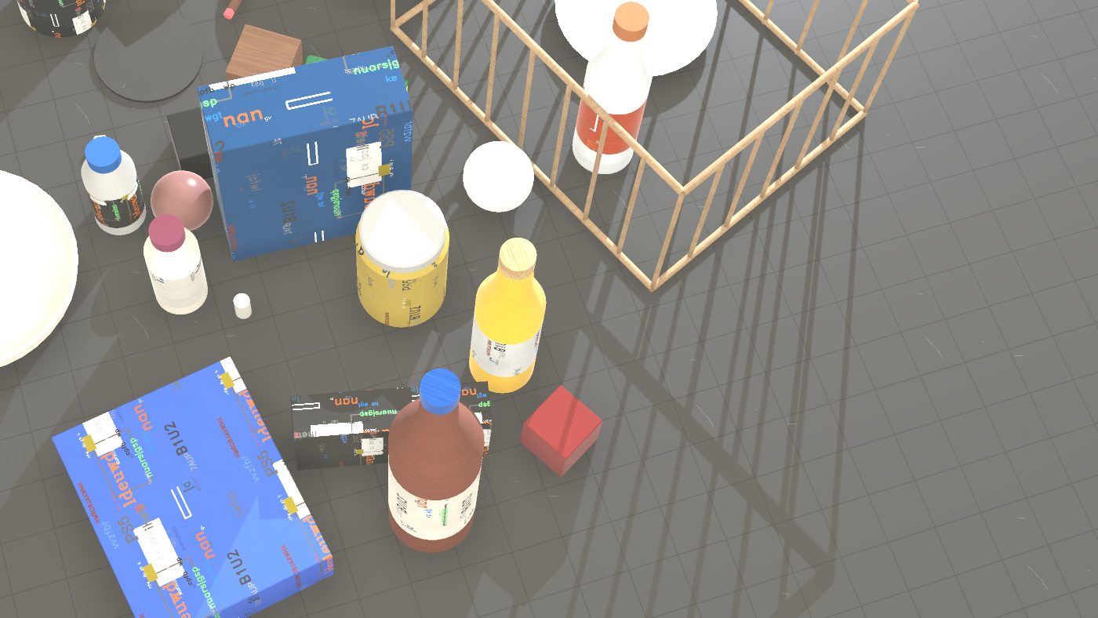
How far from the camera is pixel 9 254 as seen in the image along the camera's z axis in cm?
165.6

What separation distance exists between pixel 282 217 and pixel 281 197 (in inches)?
1.55

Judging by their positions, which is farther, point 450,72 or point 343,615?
point 450,72

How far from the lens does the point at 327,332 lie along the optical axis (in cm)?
165.8

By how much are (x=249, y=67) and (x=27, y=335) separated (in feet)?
1.058

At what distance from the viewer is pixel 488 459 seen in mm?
1621

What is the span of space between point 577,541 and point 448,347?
217 millimetres

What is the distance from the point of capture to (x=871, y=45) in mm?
1618

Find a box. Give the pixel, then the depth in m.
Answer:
(307, 148), 1.527 m

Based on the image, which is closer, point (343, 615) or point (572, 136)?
point (343, 615)

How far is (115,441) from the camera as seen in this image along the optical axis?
1540 millimetres

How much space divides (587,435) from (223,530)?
323 mm

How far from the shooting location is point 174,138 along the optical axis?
1671mm

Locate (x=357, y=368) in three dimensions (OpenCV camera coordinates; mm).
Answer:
(-175, 54, 1646)

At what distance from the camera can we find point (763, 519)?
5.312 feet

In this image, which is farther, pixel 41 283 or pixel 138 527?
pixel 41 283

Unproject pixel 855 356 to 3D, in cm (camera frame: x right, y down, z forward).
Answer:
(28.7, 4.4, 169.1)

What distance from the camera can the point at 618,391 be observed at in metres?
1.657
